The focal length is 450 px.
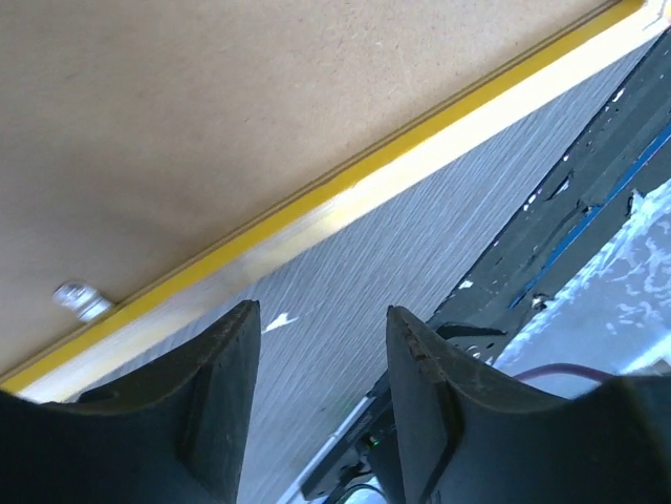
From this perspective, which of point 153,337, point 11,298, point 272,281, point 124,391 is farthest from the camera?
point 272,281

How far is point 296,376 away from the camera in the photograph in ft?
0.788

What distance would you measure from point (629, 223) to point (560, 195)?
8.6cm

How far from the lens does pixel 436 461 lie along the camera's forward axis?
8.0 centimetres

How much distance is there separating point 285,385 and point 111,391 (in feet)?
0.582

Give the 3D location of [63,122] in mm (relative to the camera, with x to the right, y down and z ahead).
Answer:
(-64, -30, 104)

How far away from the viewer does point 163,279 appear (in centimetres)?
14.2

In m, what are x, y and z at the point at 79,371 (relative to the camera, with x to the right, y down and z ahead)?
(-0.082, 0.038, 0.143)

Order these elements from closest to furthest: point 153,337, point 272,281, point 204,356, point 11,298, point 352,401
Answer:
point 204,356, point 11,298, point 153,337, point 272,281, point 352,401

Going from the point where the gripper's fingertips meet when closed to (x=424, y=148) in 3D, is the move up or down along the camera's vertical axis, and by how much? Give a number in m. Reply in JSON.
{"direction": "up", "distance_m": 0.051}

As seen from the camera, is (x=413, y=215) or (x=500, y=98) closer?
(x=500, y=98)

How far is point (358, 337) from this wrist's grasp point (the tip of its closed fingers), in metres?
0.097

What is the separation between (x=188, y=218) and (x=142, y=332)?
4.1cm

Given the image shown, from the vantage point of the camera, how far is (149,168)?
11.9 cm

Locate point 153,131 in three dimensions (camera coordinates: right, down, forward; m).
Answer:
(-0.046, -0.031, 0.114)

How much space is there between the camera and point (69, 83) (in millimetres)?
100

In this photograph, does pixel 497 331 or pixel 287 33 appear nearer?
pixel 287 33

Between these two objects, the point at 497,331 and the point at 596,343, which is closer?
the point at 497,331

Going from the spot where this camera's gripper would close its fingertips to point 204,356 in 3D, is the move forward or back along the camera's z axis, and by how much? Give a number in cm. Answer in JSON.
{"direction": "back", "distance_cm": 5.6}

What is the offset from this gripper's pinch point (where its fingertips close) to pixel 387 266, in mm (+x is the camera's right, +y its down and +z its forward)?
(28, -12, 59)

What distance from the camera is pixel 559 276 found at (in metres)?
0.293

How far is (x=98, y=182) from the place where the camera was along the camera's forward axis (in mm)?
116

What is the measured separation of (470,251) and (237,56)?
0.160m

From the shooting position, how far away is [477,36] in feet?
0.442

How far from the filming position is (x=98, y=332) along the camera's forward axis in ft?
0.452
